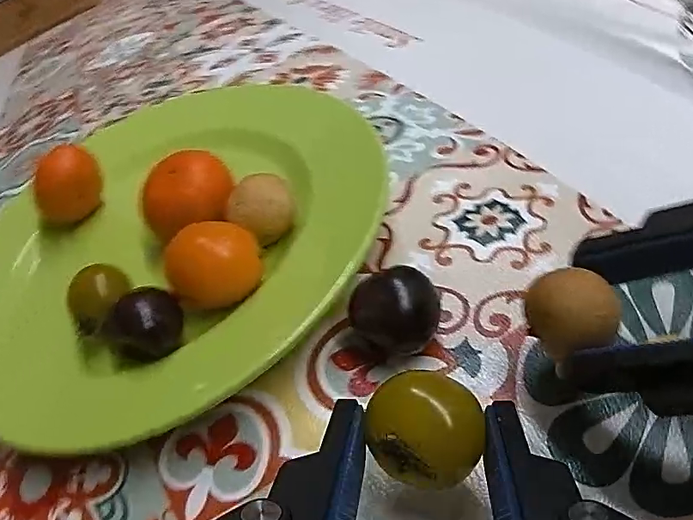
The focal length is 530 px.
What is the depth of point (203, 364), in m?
0.152
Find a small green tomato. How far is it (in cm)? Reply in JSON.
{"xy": [96, 290], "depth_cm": 16.5}
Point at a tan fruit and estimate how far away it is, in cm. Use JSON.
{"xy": [259, 208], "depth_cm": 18.8}
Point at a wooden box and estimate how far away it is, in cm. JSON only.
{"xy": [29, 10], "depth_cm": 63.0}
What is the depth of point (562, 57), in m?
0.319
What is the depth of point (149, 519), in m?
0.134
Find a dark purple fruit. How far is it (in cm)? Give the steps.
Position in the image: (394, 308)
Edges: (347, 315), (440, 315)
Apparent size = 440 − 347 = 93 px
Physical size ≈ 2.9 cm
Depth = focal length × physical size ÷ apparent size = 530 × 2.9 ÷ 93 = 16.5 cm
